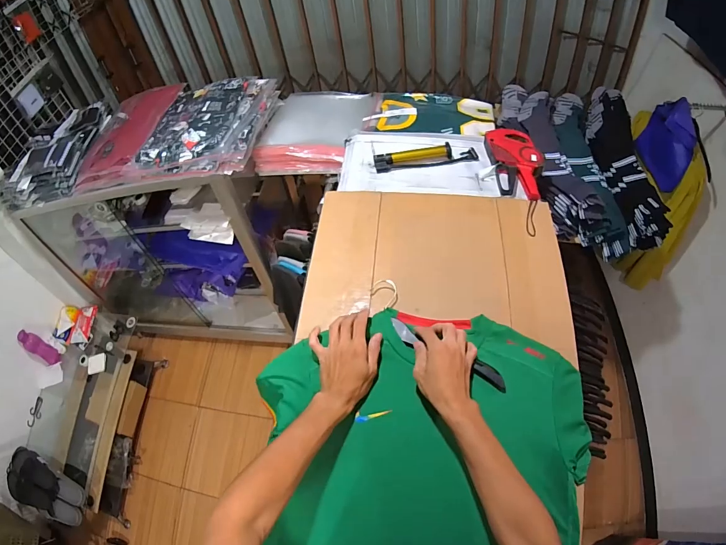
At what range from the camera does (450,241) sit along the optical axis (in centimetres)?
75.0

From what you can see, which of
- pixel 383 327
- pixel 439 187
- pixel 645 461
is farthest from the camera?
pixel 645 461

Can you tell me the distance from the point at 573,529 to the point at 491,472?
8.00 inches

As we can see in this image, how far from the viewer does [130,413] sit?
140.1cm

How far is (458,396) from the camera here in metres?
0.513

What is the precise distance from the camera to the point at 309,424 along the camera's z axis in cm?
48.8

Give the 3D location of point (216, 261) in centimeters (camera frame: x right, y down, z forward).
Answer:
(-50.7, -4.5, 126.8)

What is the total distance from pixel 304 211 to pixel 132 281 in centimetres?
110.2

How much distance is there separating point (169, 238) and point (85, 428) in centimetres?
100.2

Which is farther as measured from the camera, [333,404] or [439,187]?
[439,187]

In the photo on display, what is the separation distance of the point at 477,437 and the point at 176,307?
1.709m

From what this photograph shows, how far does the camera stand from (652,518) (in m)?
1.059

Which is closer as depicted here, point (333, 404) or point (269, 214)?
point (333, 404)

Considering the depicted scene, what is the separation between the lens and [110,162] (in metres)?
0.837

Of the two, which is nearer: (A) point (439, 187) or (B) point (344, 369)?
(B) point (344, 369)

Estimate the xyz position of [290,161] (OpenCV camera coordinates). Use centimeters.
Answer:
(-20.0, -31.7, 104.0)

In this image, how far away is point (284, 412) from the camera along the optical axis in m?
0.588

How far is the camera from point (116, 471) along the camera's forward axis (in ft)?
4.133

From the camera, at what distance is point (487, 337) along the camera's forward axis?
24.51 inches

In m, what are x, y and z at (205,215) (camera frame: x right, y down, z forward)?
(-0.443, -0.171, 1.017)

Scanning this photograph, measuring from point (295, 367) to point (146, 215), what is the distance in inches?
37.51

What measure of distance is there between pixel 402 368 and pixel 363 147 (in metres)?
0.579

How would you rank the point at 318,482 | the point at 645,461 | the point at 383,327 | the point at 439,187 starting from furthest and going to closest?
the point at 645,461 → the point at 439,187 → the point at 383,327 → the point at 318,482
